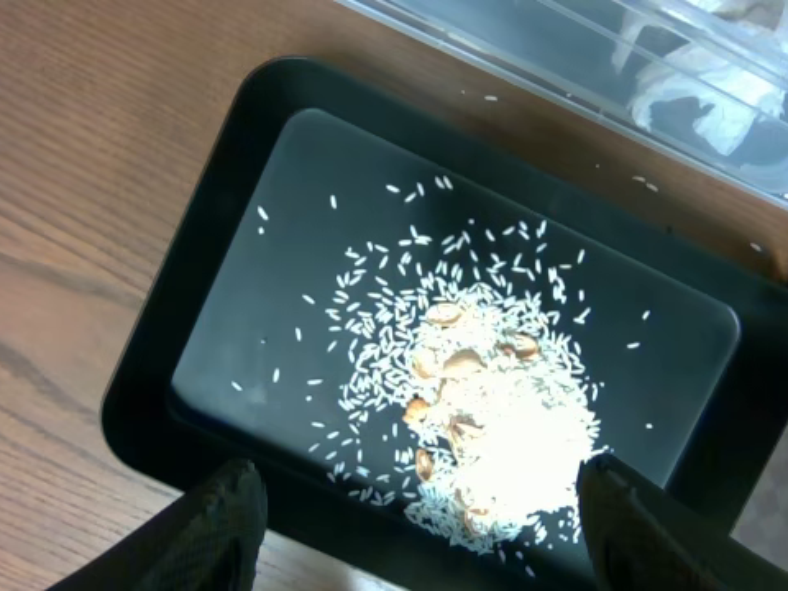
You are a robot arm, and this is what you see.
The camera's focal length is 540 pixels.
The black tray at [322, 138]: lateral and vertical shift needed to align the TCP? 4.4 cm to the left and 2.8 cm up
How far does the hand need to go straight ahead to be even with the black tray? 18.9 cm
